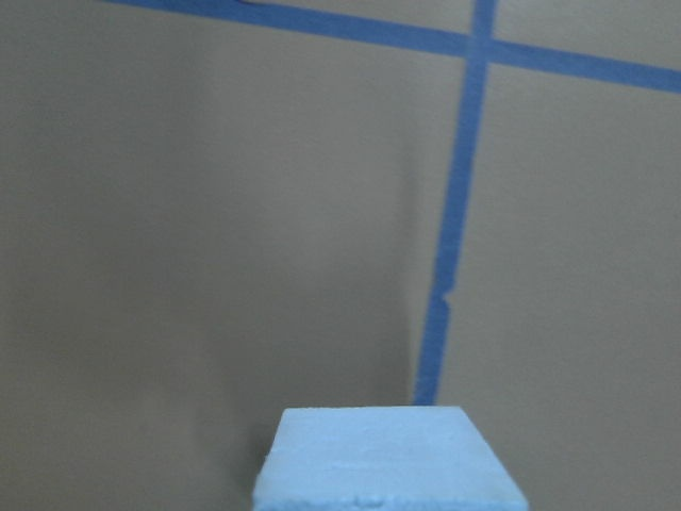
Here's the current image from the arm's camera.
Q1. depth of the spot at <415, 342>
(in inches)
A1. 8.0 in.

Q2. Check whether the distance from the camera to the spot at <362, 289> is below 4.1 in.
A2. No.

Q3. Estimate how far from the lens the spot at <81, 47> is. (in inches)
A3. 7.7 in.

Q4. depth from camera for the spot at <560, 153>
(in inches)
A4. 8.1 in.

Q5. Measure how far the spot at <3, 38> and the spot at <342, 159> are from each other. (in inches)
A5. 5.6 in.

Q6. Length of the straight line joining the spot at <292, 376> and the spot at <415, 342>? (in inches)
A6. 2.1 in.

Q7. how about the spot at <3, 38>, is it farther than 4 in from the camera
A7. Yes.

